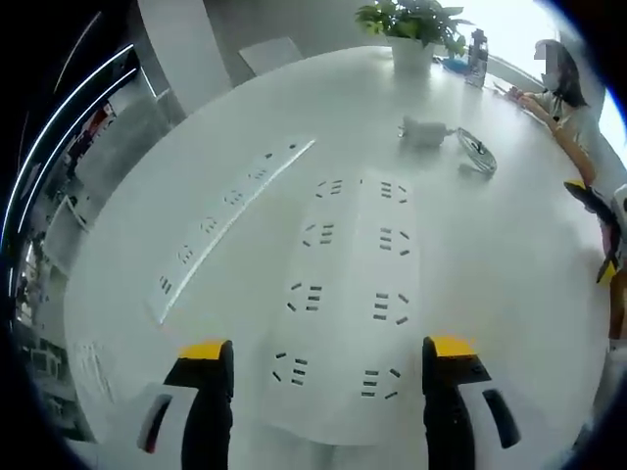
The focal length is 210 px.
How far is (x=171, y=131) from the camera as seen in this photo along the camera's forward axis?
0.417m

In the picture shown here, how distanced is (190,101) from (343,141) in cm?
230.5

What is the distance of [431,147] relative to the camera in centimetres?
21.5

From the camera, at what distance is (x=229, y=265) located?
171 mm

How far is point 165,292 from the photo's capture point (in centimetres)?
16.8

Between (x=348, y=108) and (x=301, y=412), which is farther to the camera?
(x=348, y=108)

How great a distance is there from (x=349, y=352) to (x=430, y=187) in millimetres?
172

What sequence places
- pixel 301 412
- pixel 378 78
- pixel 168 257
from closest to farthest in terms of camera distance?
pixel 301 412 < pixel 168 257 < pixel 378 78

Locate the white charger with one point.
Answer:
(422, 130)

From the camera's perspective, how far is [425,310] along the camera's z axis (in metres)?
0.132

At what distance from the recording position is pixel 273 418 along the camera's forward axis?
3.42 inches

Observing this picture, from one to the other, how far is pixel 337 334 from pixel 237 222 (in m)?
0.146

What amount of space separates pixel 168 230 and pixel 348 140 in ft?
0.839

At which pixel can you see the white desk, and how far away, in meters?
[490,275], 0.133 meters

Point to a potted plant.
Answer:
[410, 27]

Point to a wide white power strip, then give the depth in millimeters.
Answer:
[345, 285], 120 millimeters

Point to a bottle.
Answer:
[476, 55]

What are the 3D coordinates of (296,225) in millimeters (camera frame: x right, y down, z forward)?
(-22, -18, 181)

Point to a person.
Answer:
[563,97]

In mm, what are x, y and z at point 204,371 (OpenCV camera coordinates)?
(-50, 53, 66)

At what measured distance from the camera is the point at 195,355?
75 millimetres

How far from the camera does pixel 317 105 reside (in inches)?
11.93

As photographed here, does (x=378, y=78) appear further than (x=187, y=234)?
Yes
